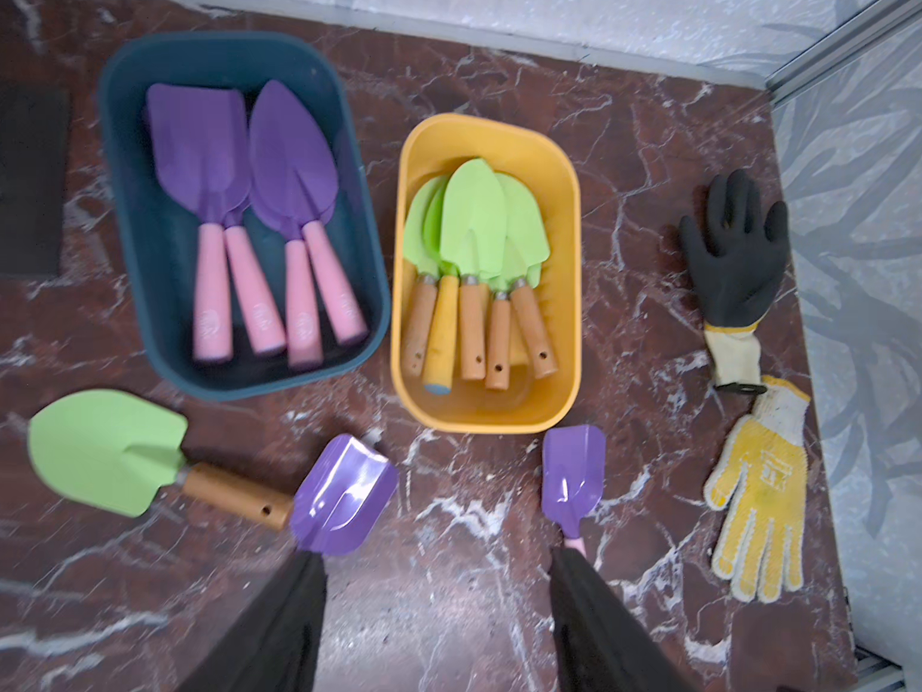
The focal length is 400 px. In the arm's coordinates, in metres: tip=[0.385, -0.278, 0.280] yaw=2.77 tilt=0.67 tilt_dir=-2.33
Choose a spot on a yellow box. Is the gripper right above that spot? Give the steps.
Yellow box: at (451, 139)
Spot straight below the gripper: (348, 452)
Offset right in the picture: about 0.079 m
Offset up in the picture: about 0.254 m
Picture right, in the arm's axes = (cos(yaw), sin(yaw)) = (cos(2.77), sin(2.77)) = (-0.932, 0.363)
Picture up, in the arm's axes = (-sin(yaw), cos(yaw)) = (-0.363, -0.932)
Move = offset right * picture right + offset up * picture up = 0.079 * (-0.932, 0.363) + 0.254 * (-0.363, -0.932) = (-0.166, -0.208) m
Goal = tip + move = (0.385, -0.278) + (-0.166, -0.208) = (0.219, -0.486) m
Distance to move = sqrt((-0.166)^2 + (-0.208)^2) = 0.266 m
Lined up (within 0.02 m)? 0.266 >= 0.02, so no
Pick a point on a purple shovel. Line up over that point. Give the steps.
Purple shovel: at (570, 455)
Spot straight below the gripper: (348, 452)
Offset right in the picture: about 0.213 m
Offset up in the picture: about -0.009 m
Picture right, in the arm's axes = (cos(yaw), sin(yaw)) = (cos(2.77), sin(2.77)) = (-0.932, 0.363)
Picture up, in the arm's axes = (-sin(yaw), cos(yaw)) = (-0.363, -0.932)
Move = offset right * picture right + offset up * picture up = 0.213 * (-0.932, 0.363) + (-0.009) * (-0.363, -0.932) = (-0.195, 0.086) m
Goal = tip + move = (0.385, -0.278) + (-0.195, 0.086) = (0.190, -0.192) m
Distance to move = sqrt((-0.195)^2 + 0.086^2) = 0.213 m
Lined up before the move (within 0.02 m)? 0.213 >= 0.02, so no
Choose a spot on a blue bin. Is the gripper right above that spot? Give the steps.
Blue bin: at (240, 61)
Spot straight below the gripper: (348, 452)
Offset right in the picture: about -0.093 m
Offset up in the picture: about 0.283 m
Picture right, in the arm's axes = (cos(yaw), sin(yaw)) = (cos(2.77), sin(2.77)) = (-0.932, 0.363)
Picture up, in the arm's axes = (-sin(yaw), cos(yaw)) = (-0.363, -0.932)
Move = offset right * picture right + offset up * picture up = -0.093 * (-0.932, 0.363) + 0.283 * (-0.363, -0.932) = (-0.016, -0.298) m
Goal = tip + move = (0.385, -0.278) + (-0.016, -0.298) = (0.369, -0.576) m
Distance to move = sqrt((-0.016)^2 + (-0.298)^2) = 0.298 m
Lined up (within 0.02 m)? 0.298 >= 0.02, so no
